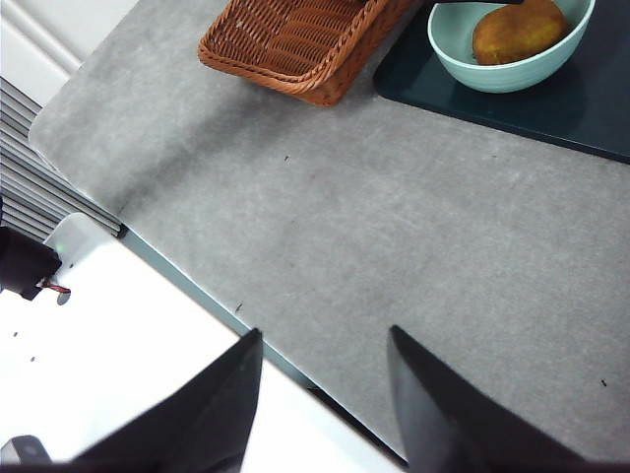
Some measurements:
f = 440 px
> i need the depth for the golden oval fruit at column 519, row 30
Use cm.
Looks like 34.2 centimeters.
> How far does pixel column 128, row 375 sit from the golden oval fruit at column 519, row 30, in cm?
About 43.7 centimeters.
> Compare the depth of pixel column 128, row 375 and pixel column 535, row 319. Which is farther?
I think pixel column 128, row 375.
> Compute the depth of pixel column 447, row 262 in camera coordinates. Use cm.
It's 33.3 centimeters away.
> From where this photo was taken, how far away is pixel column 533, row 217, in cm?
It's 32.3 centimeters away.
